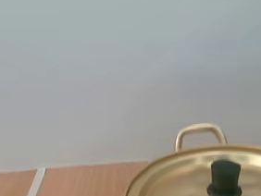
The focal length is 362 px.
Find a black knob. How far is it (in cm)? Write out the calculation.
Pixel: (223, 178)
Edge pixels: (211, 179), (238, 179)
Span in pixels = 238 - 211 = 27 px
Physical span ≈ 2.0 cm
Distance from the camera = focal length × physical span / span in pixels = 362 × 2.0 / 27 = 26.8 cm
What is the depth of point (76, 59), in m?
0.449
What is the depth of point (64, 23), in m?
0.429
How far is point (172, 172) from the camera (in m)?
0.345
